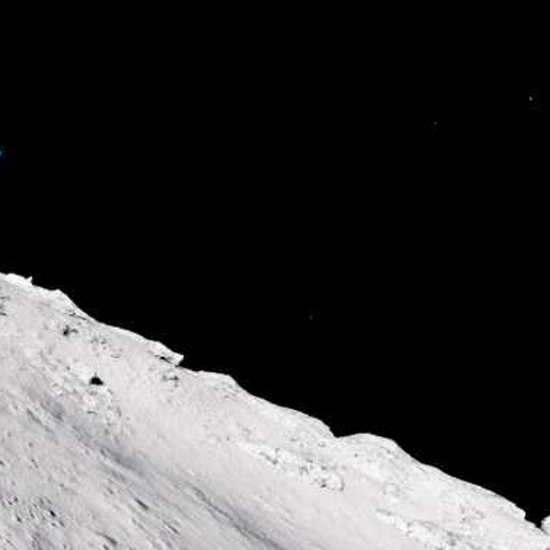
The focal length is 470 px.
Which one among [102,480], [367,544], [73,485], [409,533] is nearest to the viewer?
[73,485]

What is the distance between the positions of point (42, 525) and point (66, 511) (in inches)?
79.1

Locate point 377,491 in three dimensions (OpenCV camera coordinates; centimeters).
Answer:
(1169, 2543, 5322)

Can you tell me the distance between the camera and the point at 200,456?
3946 centimetres

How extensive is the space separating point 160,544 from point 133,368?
32.6 metres

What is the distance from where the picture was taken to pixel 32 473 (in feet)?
59.5

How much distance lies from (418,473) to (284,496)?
2891 cm

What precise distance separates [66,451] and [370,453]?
48.8 meters

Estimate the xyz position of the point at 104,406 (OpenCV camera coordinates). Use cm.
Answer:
(-1435, 1117, 3614)

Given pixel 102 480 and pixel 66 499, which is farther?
pixel 102 480

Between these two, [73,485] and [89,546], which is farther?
[73,485]

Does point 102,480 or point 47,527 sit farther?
point 102,480

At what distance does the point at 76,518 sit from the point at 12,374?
19843 mm

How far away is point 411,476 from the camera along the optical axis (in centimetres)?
6178

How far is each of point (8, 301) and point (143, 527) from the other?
34839 mm

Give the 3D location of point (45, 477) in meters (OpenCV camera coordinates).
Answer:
(-10.23, 9.12, 18.44)

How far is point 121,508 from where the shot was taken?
19.7 meters

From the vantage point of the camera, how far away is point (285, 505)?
3940 centimetres

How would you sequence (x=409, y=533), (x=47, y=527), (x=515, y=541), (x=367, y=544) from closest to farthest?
(x=47, y=527) → (x=367, y=544) → (x=409, y=533) → (x=515, y=541)

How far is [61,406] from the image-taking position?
31760 mm

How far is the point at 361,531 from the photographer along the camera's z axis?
4178 cm

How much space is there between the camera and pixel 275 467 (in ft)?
152

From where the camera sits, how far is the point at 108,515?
1824 centimetres
